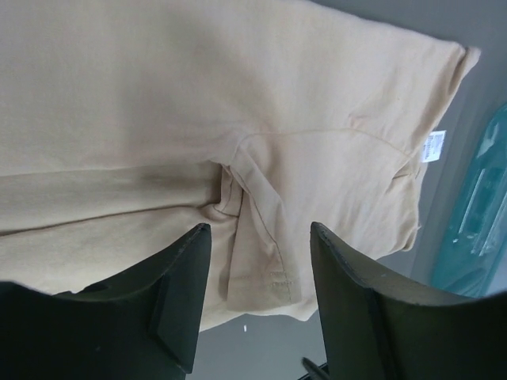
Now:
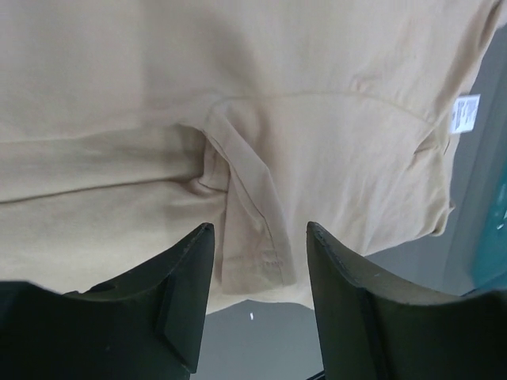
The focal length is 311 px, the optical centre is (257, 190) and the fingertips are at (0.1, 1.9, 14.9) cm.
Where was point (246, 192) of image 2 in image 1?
[261, 220]
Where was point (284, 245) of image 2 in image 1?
[293, 267]
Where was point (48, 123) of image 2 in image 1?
[85, 155]
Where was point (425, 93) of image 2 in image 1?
[404, 129]
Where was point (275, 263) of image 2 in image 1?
[284, 283]
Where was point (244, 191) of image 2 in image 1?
[259, 219]
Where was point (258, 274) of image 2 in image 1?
[267, 293]
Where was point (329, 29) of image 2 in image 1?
[334, 76]
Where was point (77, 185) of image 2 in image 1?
[104, 211]
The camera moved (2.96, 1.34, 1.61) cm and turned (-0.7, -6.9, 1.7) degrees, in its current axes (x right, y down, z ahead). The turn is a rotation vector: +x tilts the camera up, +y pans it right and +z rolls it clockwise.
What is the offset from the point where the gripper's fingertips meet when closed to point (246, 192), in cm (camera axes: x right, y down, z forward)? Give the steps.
Match in image 1: (261, 220)
Lens distortion: small
Corrected for the turn = (261, 220) rotated by (0.7, 6.9, -1.7) degrees = (300, 216)
Disparity in x = 300 - 246 = 54 px
Pixels from centre = 300 - 257 = 43 px
Depth = (focal length × move right - pixels from centre × move ahead) / disparity = (311 × 2.96 - 43 × 1.61) / 54 = (920.56 - 69.23) / 54 = 851.33 / 54 = 15.8 cm
Right of the camera = (x - centre x) × depth / focal length = (246 - 257) × 15.8 / 311 = -0.6 cm
Down from the camera = (y - centre y) × depth / focal length = (192 - 190) × 15.8 / 311 = 0.1 cm
Offset = (right, down, depth) - fingertips = (-0.6, 0.1, 15.8) - (0.1, 1.9, 14.9) = (-0.7, -1.8, 0.9) cm
Between the fingers? no
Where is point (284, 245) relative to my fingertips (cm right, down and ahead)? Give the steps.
Match in image 1: (293, 267)
Lens distortion: small
Corrected for the turn = (293, 267) rotated by (0.7, 6.9, -1.7) degrees = (334, 263)
Disparity in x = 334 - 284 = 50 px
Pixels from centre = 334 - 257 = 77 px
Depth = (focal length × move right - pixels from centre × move ahead) / disparity = (311 × 2.96 - 77 × 1.61) / 50 = (920.56 - 123.97) / 50 = 796.59 / 50 = 15.9 cm
Right of the camera = (x - centre x) × depth / focal length = (284 - 257) × 15.9 / 311 = 1.4 cm
Down from the camera = (y - centre y) × depth / focal length = (245 - 190) × 15.9 / 311 = 2.8 cm
Offset = (right, down, depth) - fingertips = (1.4, 2.8, 15.9) - (0.1, 1.9, 14.9) = (1.3, 0.9, 1.0) cm
Between the fingers? maybe
